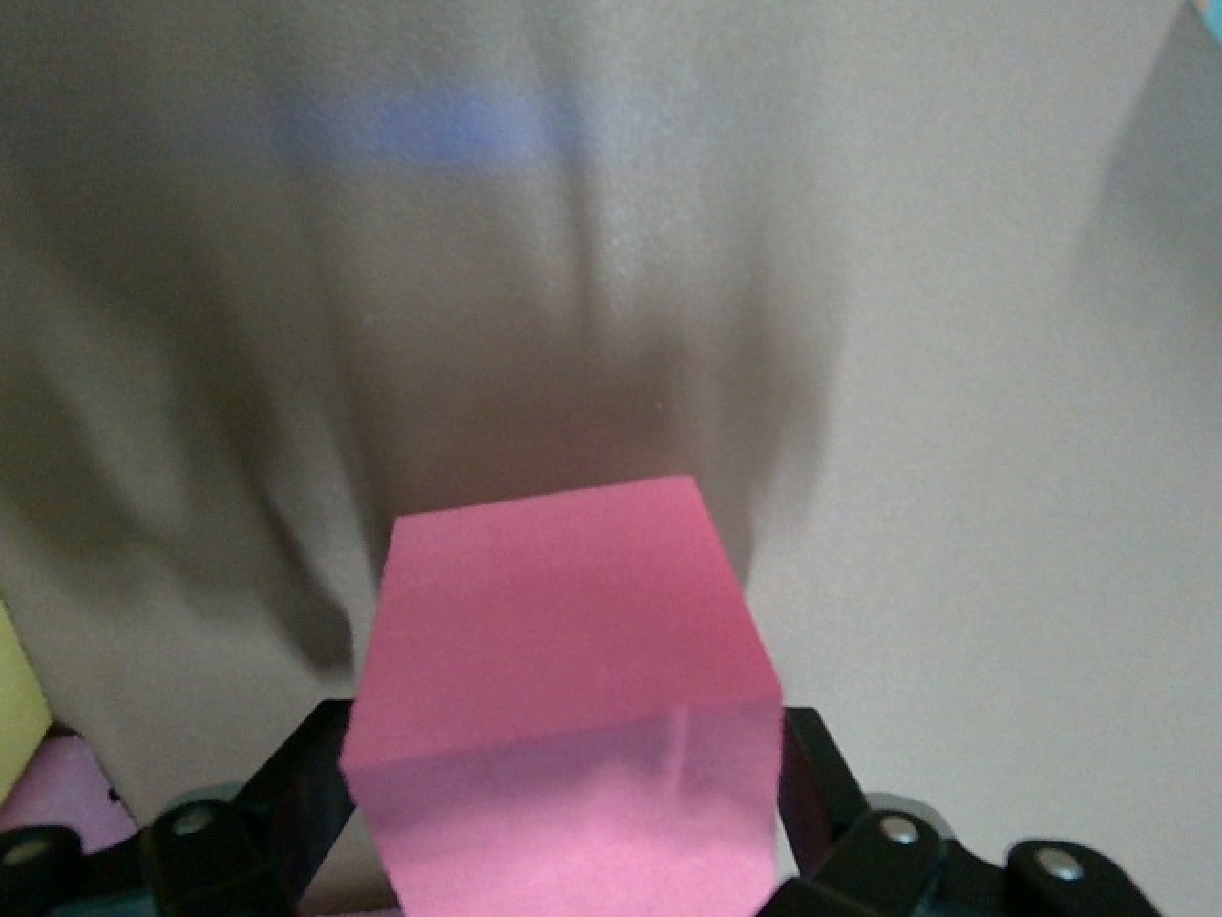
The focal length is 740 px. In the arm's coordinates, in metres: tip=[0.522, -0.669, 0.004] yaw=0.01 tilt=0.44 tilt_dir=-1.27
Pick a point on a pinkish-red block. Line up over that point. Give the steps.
Pinkish-red block: pixel (562, 652)
Going straight down, the gripper lands at: (565, 705)
Offset right in the image ≈ 0.000 m
Offset up in the image ≈ 0.059 m
Image right, in the arm's axes = (cos(yaw), sin(yaw)) = (cos(0.01), sin(0.01)) = (1.000, 0.010)
Image up, in the arm's axes = (-sin(yaw), cos(yaw)) = (-0.010, 1.000)
Move = offset right × image right + offset up × image up = 0.000 × (1.000, 0.010) + 0.059 × (-0.010, 1.000) = (-0.001, 0.059) m
New position = tip + move = (0.522, -0.669) + (-0.001, 0.059) = (0.521, -0.610) m
Distance to move = √((-0.001)² + 0.059²) = 0.059 m
Lined up to begin with (within 0.02 m)? 0.059 ≥ 0.02, so no
